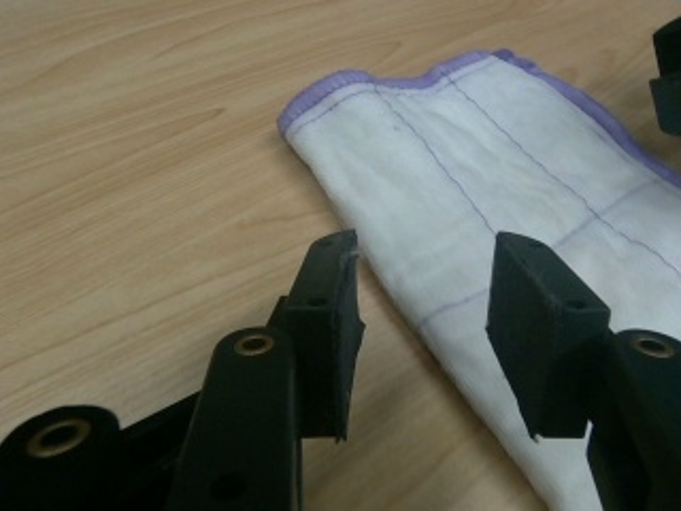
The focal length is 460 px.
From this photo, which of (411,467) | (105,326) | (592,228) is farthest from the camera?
(592,228)

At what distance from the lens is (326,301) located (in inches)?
2.91

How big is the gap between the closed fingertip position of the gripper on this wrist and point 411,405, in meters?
0.04

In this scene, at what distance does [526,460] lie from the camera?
115mm

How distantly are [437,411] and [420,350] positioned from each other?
1.9 cm

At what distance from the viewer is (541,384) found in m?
0.07

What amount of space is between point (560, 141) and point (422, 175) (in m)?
0.08

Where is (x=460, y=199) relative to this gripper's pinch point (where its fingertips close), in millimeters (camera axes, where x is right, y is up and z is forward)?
(22, 22, 49)

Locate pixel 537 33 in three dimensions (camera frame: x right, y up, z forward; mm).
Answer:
(110, 124, 247)

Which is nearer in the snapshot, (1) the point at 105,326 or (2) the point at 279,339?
(2) the point at 279,339

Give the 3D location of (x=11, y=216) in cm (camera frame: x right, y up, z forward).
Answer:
(-10.7, 1.3, 16.1)

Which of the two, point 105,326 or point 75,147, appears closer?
point 105,326

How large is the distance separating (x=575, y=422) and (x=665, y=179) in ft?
0.49

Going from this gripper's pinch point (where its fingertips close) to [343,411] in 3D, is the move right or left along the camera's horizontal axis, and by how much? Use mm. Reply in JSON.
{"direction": "left", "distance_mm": 20}

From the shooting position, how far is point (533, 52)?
23.5 cm

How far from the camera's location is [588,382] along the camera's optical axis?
0.07 m

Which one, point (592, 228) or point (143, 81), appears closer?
point (592, 228)

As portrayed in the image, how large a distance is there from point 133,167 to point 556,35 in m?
0.23

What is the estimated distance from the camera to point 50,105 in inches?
7.59

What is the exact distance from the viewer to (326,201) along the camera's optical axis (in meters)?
0.17

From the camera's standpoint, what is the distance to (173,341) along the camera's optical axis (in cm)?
13.8

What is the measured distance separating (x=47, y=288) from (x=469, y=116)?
0.529ft

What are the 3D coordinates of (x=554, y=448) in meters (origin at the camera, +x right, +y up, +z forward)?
(0.055, -0.050, 0.114)

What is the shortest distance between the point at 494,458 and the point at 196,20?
23.2 cm

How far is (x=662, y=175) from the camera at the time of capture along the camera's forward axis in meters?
0.18

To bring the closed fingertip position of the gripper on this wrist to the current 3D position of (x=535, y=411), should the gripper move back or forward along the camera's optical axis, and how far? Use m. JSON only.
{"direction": "back", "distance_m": 0.034}

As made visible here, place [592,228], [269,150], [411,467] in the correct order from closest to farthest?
[411,467], [592,228], [269,150]
